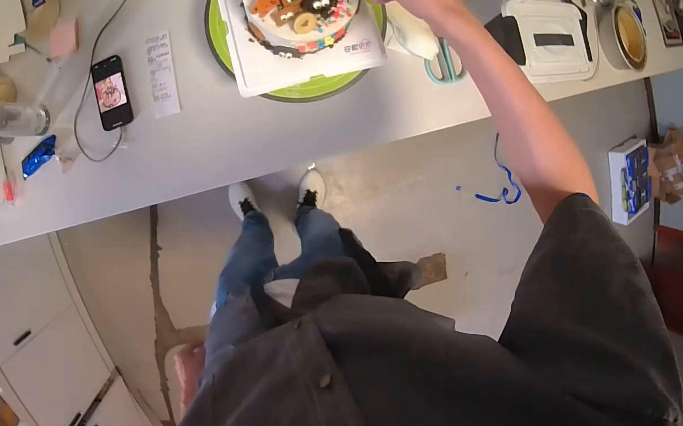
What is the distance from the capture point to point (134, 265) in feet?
4.49

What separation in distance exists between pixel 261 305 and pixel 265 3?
0.43m

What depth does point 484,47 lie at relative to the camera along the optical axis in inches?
11.29

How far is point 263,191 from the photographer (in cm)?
136.1

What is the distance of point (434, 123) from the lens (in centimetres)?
70.2

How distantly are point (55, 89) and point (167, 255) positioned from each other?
1.04 metres

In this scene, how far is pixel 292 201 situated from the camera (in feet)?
4.57

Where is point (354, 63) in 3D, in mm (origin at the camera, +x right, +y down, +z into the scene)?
(23, -229, 500)

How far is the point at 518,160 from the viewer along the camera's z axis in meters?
0.33

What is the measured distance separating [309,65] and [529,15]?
44.4 cm

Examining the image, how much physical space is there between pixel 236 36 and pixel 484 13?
64.4 centimetres

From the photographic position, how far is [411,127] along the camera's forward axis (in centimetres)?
69.4

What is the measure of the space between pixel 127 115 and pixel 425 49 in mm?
609

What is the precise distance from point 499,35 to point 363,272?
1.696 feet

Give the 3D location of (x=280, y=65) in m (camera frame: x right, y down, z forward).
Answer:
(-0.088, -0.218, 0.475)

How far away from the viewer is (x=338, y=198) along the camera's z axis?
151.1cm

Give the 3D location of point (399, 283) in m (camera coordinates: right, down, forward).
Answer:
(0.090, 0.110, 0.524)

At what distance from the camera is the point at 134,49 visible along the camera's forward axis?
1.766 feet
